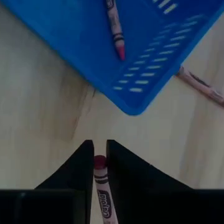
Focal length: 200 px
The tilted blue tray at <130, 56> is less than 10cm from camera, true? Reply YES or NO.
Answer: NO
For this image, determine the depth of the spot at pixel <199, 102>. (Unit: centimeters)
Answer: 21.3cm
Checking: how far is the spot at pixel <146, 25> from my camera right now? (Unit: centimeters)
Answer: 18.5cm
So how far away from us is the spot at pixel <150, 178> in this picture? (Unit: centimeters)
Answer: 6.7cm
